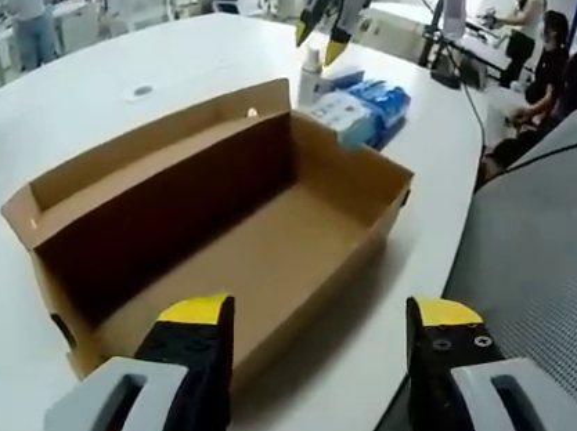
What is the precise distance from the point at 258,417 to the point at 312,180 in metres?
0.254

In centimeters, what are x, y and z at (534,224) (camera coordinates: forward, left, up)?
(20.4, -22.9, -1.8)

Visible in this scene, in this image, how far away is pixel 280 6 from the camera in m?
3.787

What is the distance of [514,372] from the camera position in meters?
0.052

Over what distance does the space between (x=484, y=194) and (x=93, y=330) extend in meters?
0.479

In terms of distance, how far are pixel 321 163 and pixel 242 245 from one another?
0.120m

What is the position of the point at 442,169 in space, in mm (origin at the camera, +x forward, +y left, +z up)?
(403, -236, 67)

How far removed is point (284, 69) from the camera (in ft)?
1.983

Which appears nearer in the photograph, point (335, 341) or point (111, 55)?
point (335, 341)

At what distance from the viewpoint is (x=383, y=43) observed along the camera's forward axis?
2.330 meters

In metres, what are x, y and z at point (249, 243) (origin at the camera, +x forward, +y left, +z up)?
(0.289, 0.038, -0.028)

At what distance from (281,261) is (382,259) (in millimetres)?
104

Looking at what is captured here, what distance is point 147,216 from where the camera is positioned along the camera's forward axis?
230mm

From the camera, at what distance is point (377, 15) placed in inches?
76.02

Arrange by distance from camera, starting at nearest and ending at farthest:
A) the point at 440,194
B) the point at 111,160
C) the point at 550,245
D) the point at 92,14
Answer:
the point at 550,245 < the point at 111,160 < the point at 440,194 < the point at 92,14

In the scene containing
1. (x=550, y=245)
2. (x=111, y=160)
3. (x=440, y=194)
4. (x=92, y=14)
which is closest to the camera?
(x=550, y=245)

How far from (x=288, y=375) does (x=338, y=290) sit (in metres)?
0.083

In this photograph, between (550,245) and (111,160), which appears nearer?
(550,245)

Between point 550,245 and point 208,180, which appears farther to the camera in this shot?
point 208,180

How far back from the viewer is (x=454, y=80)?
0.669 metres

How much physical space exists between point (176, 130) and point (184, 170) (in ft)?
0.532

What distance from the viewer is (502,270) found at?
0.213 meters

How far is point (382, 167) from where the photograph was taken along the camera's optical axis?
260 mm
